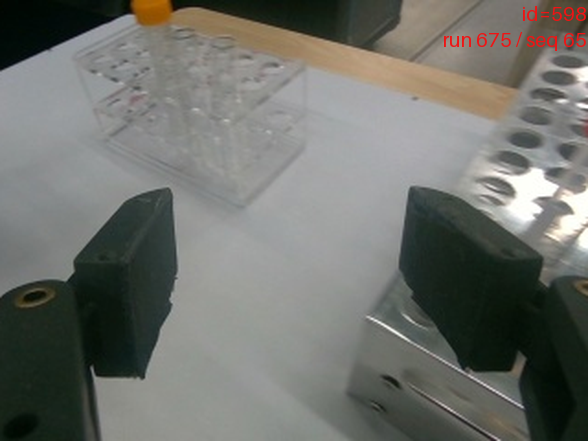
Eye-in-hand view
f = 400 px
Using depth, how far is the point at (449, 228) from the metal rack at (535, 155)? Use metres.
Approx. 0.144 m
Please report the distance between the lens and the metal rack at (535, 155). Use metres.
Approx. 0.199 m
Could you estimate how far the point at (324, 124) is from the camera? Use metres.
Approx. 0.345 m
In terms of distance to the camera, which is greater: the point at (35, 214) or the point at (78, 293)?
The point at (35, 214)
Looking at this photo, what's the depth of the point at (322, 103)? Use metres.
Approx. 0.367 m
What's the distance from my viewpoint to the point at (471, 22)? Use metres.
Approx. 2.185 m
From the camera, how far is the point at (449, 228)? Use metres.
Approx. 0.086 m
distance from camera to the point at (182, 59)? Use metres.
Approx. 0.241 m
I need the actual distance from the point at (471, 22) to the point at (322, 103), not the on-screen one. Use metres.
Approx. 2.239 m
